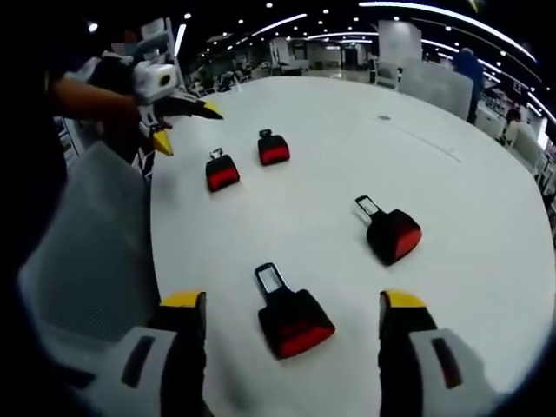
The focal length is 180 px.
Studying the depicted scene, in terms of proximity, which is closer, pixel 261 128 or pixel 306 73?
pixel 261 128

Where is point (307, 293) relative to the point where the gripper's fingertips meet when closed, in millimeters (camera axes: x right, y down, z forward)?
(14, 2, 9)

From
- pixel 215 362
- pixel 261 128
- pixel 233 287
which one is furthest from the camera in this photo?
pixel 261 128

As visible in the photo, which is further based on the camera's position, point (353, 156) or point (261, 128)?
point (261, 128)

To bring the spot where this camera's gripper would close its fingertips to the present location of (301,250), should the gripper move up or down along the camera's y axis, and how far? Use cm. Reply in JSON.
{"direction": "up", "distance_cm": 2.2}

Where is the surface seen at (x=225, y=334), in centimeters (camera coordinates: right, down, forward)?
(-5.4, 11.2, 13.4)

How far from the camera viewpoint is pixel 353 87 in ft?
2.484

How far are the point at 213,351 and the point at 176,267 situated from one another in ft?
0.366

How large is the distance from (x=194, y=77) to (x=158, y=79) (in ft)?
20.562

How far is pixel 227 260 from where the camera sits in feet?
0.620

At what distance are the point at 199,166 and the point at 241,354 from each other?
0.340m

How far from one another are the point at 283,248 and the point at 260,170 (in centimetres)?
15.2

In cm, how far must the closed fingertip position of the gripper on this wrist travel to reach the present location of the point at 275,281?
4.3

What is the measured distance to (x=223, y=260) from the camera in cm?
19.0

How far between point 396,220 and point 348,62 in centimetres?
639.2

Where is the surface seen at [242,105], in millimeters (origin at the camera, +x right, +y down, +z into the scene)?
(-173, -445, 656)

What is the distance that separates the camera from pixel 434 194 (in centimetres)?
20.8

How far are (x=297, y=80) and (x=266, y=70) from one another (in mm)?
4991

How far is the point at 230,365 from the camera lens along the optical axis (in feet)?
0.372

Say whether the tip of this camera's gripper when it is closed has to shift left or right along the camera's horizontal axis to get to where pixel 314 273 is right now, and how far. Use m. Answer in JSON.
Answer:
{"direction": "right", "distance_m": 0.024}

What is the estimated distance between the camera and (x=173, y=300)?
0.291ft

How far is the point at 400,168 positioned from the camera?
257 millimetres

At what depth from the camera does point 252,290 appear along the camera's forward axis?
0.535 ft

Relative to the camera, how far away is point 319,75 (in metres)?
4.640

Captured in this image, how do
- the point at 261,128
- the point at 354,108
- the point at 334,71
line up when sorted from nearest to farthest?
the point at 261,128
the point at 354,108
the point at 334,71

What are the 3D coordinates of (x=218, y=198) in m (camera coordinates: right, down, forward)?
(-0.098, -0.021, 0.261)

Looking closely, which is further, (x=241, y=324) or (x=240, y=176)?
(x=240, y=176)
